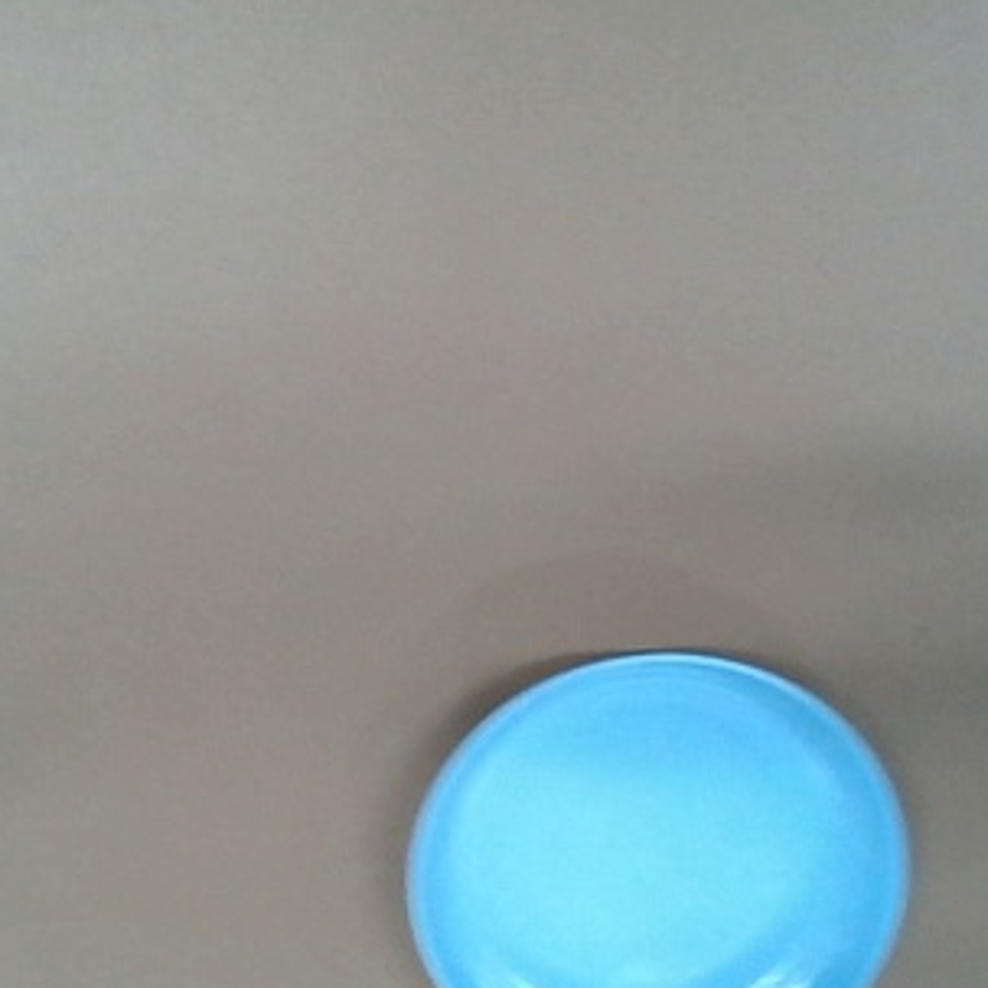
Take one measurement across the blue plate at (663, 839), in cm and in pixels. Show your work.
Physical size ≈ 20.3 cm
Opposite edges: (412, 923), (903, 817)
Apparent size = sqrt((903 - 412)^2 + (923 - 817)^2) = 502 px
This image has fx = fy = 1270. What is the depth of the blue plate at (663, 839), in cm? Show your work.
Distance from the camera = focal length * physical size / apparent size = 1270 * 20.3 / 502 = 51.4 cm
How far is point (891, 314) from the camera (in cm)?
47.5
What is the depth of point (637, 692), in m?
0.508
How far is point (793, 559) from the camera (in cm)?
50.0
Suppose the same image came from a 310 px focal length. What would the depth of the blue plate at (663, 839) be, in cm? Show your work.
Distance from the camera = focal length * physical size / apparent size = 310 * 20.3 / 502 = 12.5 cm
